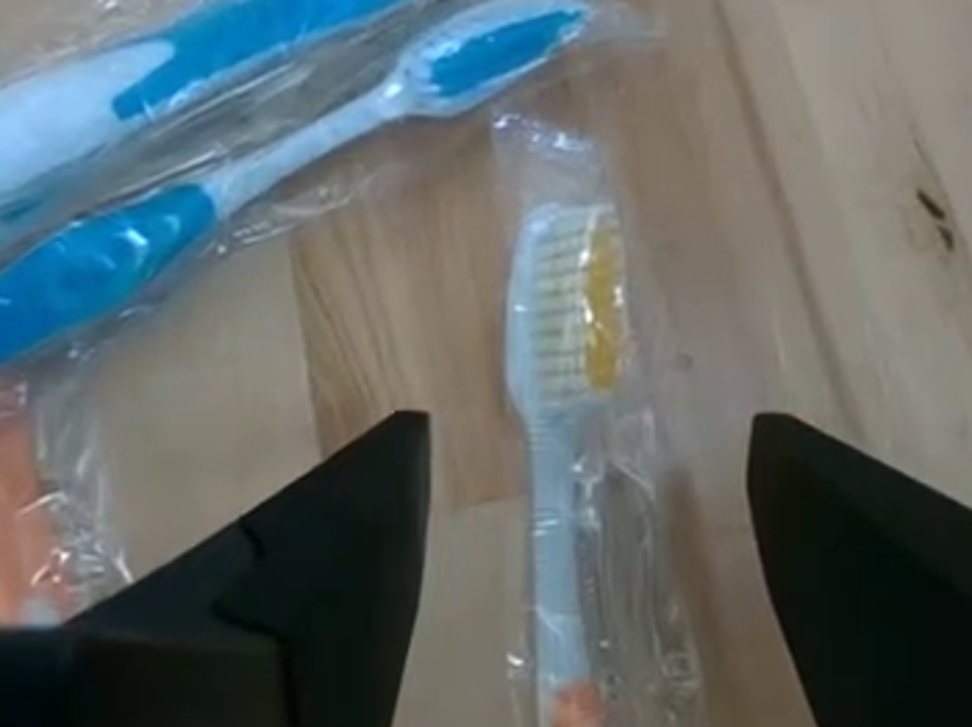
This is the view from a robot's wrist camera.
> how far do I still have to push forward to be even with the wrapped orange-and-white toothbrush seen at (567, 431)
about 2.0 cm
